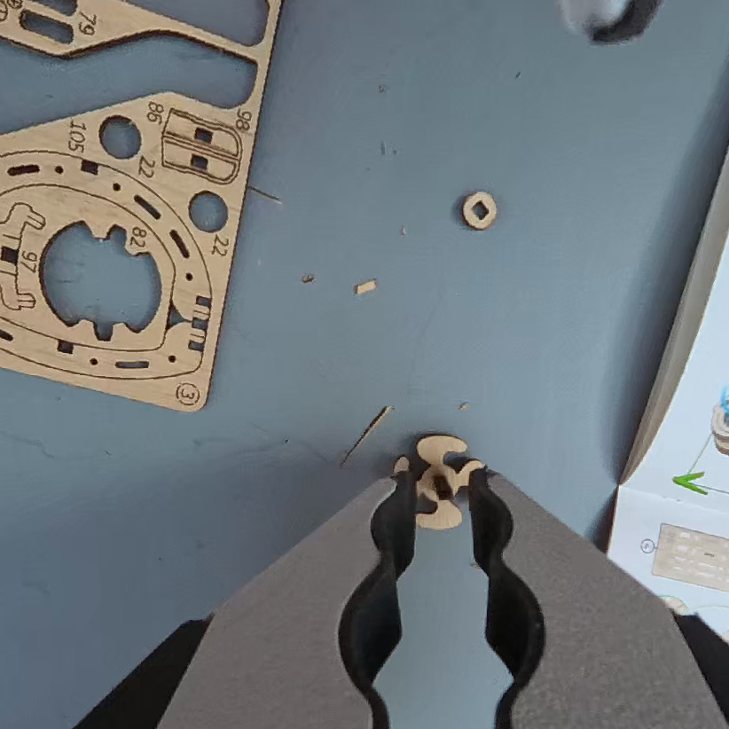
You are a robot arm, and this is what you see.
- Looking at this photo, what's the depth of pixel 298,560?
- approx. 0.105 m
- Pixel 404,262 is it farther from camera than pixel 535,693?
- yep
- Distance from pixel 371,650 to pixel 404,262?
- approx. 0.093 m
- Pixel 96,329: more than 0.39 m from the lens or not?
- nope
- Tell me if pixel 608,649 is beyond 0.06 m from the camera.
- yep
